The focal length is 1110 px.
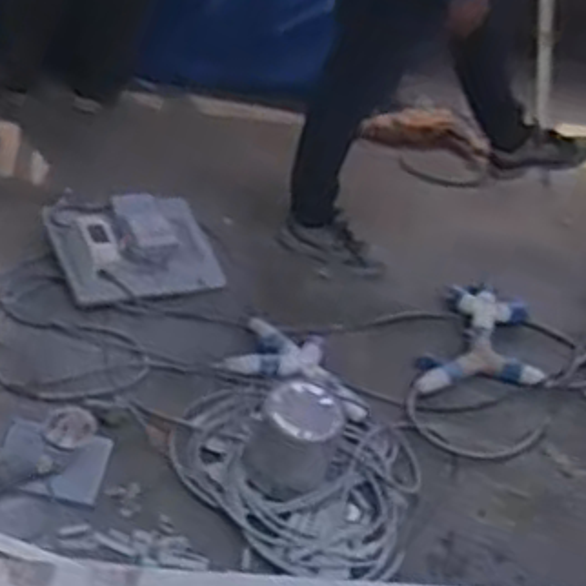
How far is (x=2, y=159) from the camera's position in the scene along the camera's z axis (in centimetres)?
286.9

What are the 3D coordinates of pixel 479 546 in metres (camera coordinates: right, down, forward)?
(0.374, 0.510, 2.236)

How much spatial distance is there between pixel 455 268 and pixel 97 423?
113.5 cm

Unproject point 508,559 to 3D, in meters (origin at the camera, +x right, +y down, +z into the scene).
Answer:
(0.433, 0.537, 2.244)

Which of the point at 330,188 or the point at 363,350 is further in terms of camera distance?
the point at 330,188

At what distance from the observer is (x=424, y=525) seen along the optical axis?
2225 millimetres

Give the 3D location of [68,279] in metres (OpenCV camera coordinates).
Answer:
(-0.519, -0.032, 2.542)

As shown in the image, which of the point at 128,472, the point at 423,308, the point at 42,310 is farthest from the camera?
the point at 423,308

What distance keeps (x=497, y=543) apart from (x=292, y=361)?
1.934 ft

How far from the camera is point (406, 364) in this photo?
8.472ft

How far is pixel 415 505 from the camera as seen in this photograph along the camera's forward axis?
225.3 cm

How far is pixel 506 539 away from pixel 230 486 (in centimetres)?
58.8

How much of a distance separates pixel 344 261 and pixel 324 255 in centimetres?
5.3

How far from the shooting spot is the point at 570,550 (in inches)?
91.89

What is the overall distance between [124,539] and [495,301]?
47.41 inches

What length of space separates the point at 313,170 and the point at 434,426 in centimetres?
75.1

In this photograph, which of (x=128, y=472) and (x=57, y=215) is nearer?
(x=128, y=472)

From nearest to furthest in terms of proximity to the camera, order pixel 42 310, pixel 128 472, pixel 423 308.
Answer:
pixel 128 472 < pixel 42 310 < pixel 423 308

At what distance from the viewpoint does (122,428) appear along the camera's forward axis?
221.4 centimetres

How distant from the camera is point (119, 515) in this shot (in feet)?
6.812

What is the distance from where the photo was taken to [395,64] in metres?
2.617

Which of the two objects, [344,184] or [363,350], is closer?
[363,350]

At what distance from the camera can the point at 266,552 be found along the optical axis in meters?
2.054
